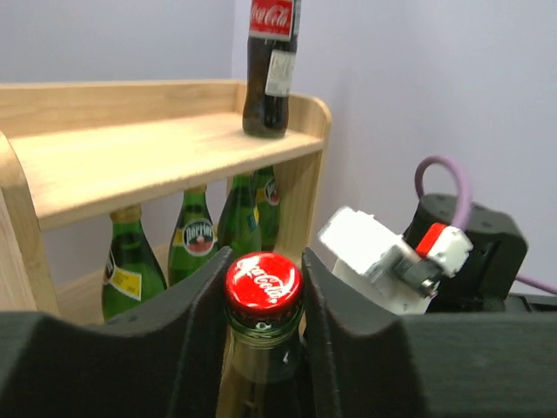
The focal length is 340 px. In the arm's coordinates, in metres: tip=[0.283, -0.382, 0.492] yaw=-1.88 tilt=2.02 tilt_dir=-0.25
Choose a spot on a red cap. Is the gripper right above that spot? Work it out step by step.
Red cap: at (264, 280)
Spot straight below the gripper: (257, 330)
Offset right in the picture ~ 0.000 m
Offset up in the picture ~ -0.025 m (measured parallel to the ground, though from here the point appears above the landing spot)
Picture right, in the arm's axes = (cos(yaw), sin(yaw)) = (cos(-1.88), sin(-1.88)) = (-0.304, -0.953)
Picture up, in the arm's axes = (-sin(yaw), cos(yaw)) = (0.953, -0.304)
Move = offset right * picture right + offset up * picture up = 0.000 * (-0.304, -0.953) + (-0.025) * (0.953, -0.304) = (-0.024, 0.008) m
New position = tip + move = (0.283, -0.382) + (-0.024, 0.008) = (0.259, -0.374) m
Length of the move = sqrt((-0.024)**2 + 0.008**2) = 0.025 m
Lined up (within 0.02 m)? 0.025 >= 0.02, so no
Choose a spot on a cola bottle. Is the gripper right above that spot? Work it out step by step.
Cola bottle: at (275, 17)
Spot straight below the gripper: (257, 330)
Offset right in the picture ~ -0.015 m (measured parallel to the ground, though from here the point appears right of the landing spot)
Offset up in the picture ~ 0.328 m
Picture right, in the arm's axes = (cos(yaw), sin(yaw)) = (cos(-1.88), sin(-1.88)) = (-0.304, -0.953)
Picture up, in the arm's axes = (-sin(yaw), cos(yaw)) = (0.953, -0.304)
Move = offset right * picture right + offset up * picture up = -0.015 * (-0.304, -0.953) + 0.328 * (0.953, -0.304) = (0.317, -0.085) m
New position = tip + move = (0.283, -0.382) + (0.317, -0.085) = (0.600, -0.467) m
Length of the move = sqrt(0.317**2 + (-0.085)**2) = 0.328 m
Lined up (within 0.02 m)? 0.328 >= 0.02, so no
